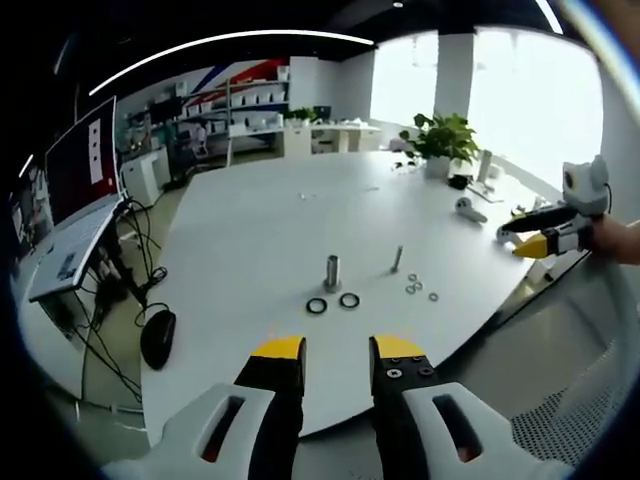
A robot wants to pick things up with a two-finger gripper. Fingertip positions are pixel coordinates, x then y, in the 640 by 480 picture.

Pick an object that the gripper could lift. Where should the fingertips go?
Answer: [[320, 264], [345, 281]]

